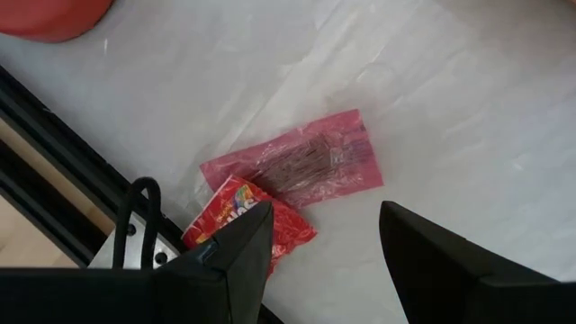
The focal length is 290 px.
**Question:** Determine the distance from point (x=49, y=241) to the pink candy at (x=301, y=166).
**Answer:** They're about 23.7 centimeters apart.

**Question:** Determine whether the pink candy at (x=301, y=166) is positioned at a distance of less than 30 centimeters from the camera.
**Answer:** yes

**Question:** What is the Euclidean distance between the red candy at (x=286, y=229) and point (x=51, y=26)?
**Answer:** roughly 20.6 centimeters

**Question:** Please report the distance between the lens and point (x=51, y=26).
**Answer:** The camera is 19.2 centimeters from point (x=51, y=26).

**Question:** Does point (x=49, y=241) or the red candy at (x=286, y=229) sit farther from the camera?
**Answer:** That's point (x=49, y=241).

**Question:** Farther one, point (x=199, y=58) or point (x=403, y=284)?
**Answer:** Point (x=199, y=58).

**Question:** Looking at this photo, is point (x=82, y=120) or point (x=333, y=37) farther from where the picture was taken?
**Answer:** point (x=82, y=120)

